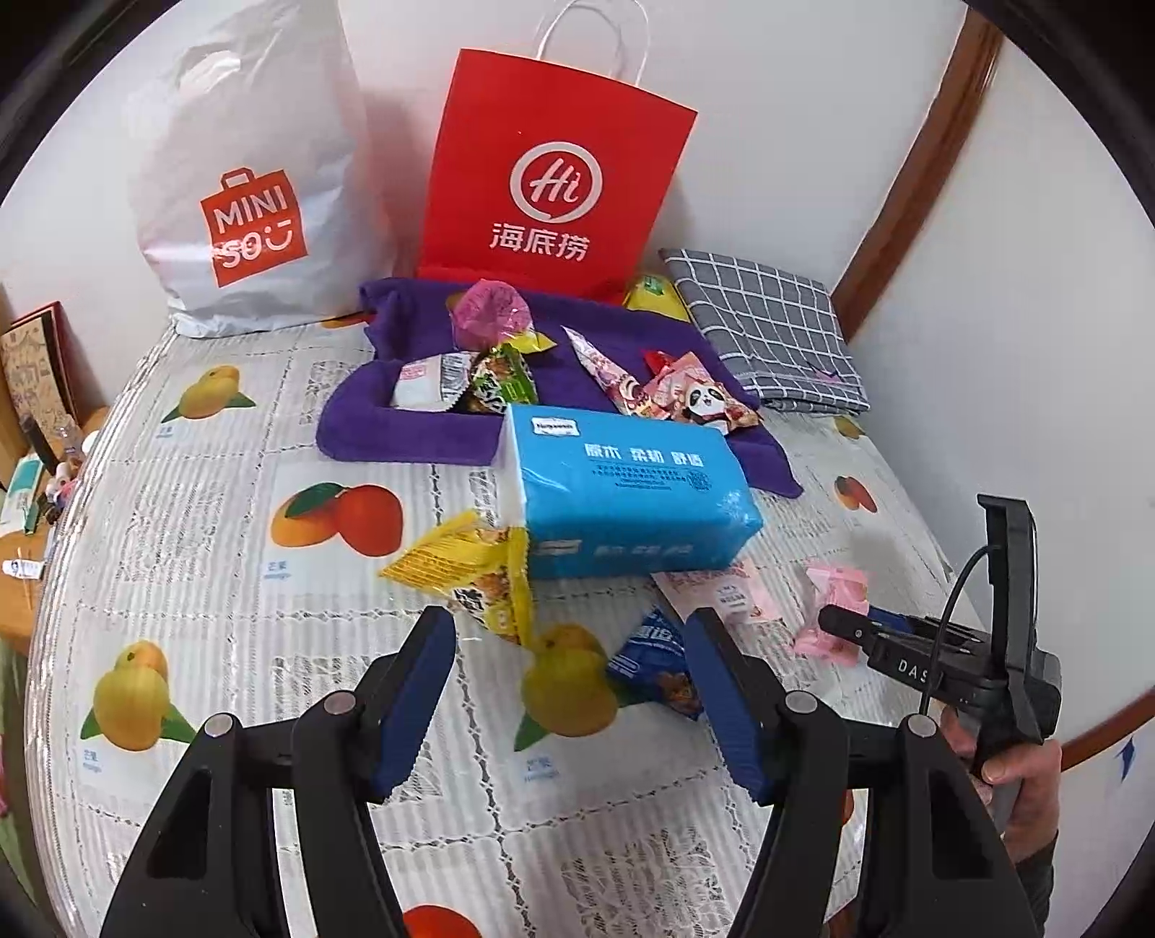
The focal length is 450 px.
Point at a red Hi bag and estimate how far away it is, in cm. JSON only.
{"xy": [555, 164], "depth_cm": 31.1}
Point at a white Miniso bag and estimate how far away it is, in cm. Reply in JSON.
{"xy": [262, 226], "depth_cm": 24.6}
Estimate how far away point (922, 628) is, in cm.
22.1
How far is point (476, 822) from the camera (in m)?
0.159
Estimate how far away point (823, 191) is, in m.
0.466
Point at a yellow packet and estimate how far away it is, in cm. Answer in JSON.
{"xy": [475, 565], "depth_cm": 19.8}
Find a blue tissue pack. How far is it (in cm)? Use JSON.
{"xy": [611, 493], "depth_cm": 23.2}
